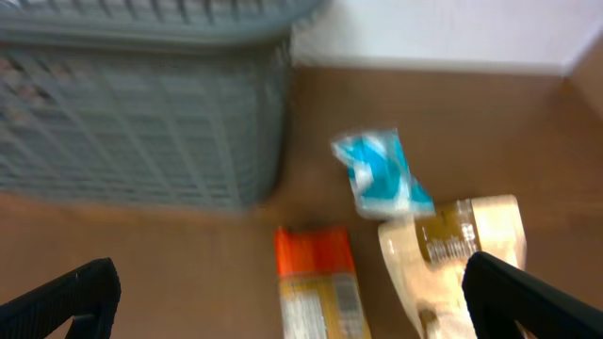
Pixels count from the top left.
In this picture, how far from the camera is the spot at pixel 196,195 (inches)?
Roughly 13.7 inches.
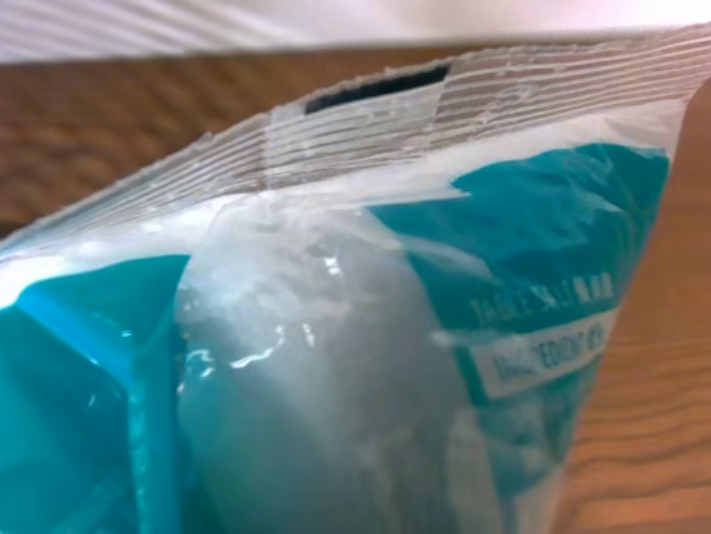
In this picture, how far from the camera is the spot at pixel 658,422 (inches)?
Roughly 12.9 inches.
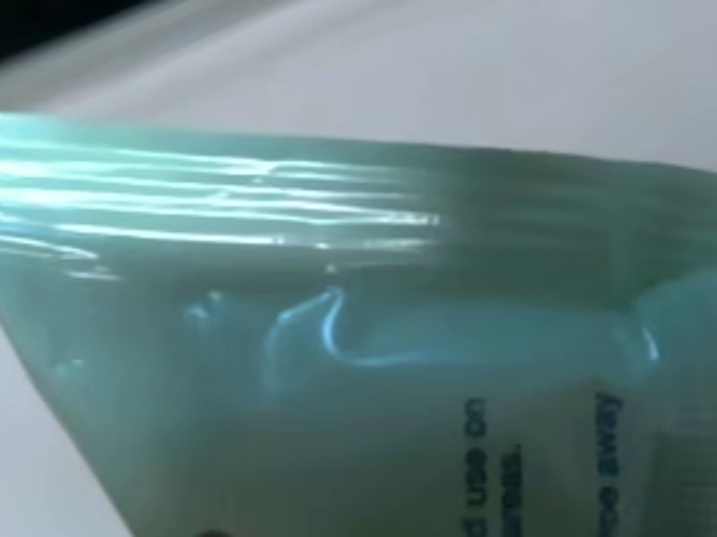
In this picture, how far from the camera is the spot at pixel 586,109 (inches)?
Roughly 17.6 inches.
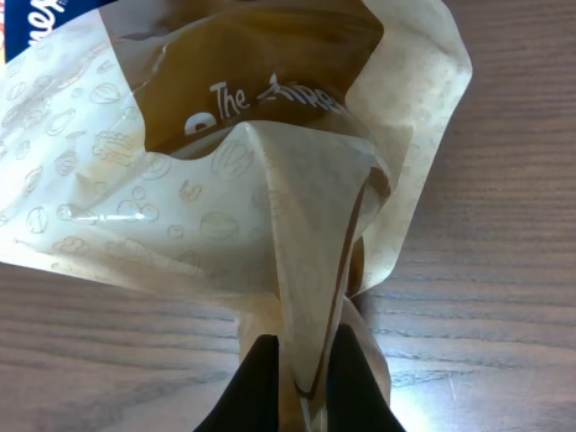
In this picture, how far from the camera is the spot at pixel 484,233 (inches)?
Roughly 6.7 inches.
